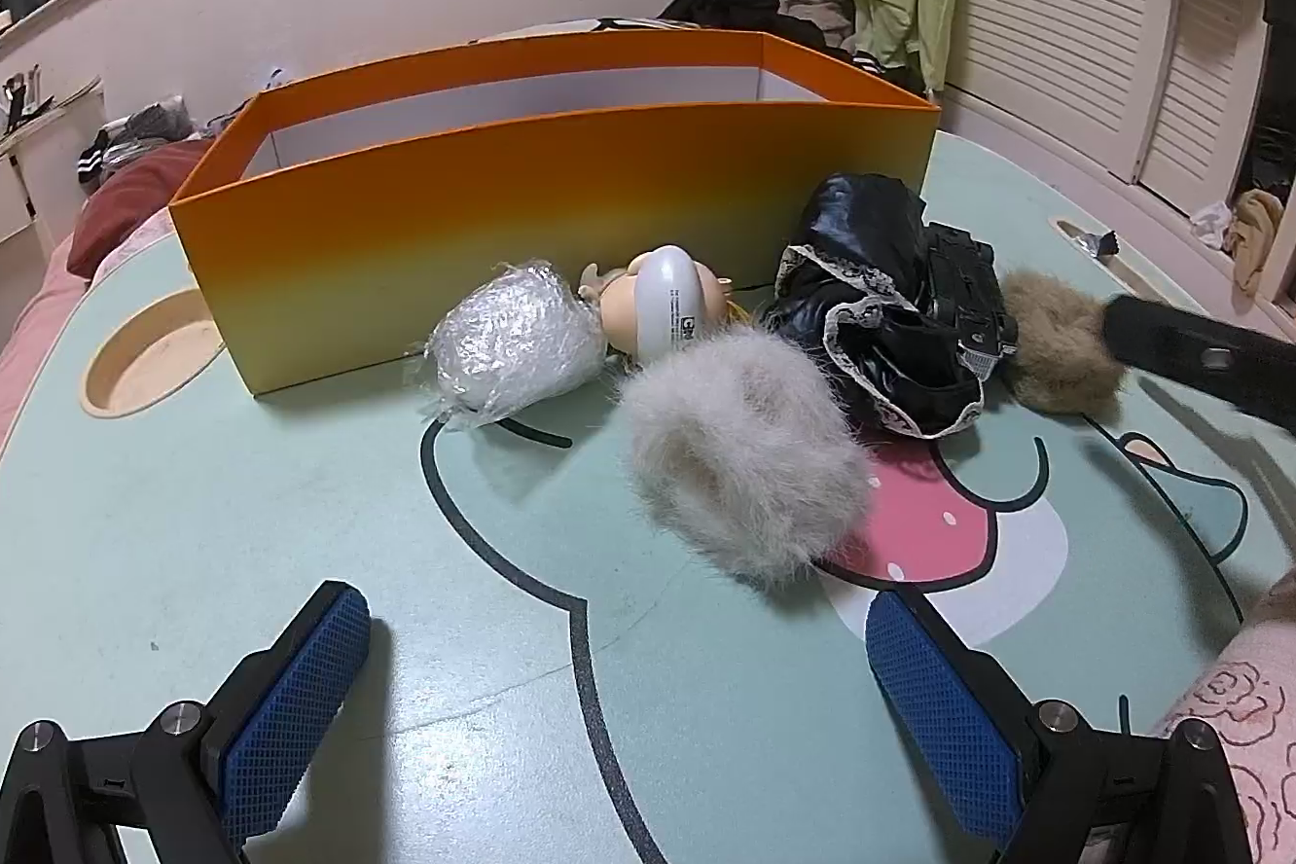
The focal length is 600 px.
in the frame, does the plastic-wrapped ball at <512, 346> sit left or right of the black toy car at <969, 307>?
left
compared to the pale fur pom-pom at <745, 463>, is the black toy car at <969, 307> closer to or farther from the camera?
farther
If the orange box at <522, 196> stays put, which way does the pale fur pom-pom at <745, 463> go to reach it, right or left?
left
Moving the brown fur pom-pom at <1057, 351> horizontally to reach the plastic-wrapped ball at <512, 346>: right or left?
left
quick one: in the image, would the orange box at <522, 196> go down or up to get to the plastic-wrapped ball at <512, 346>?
down
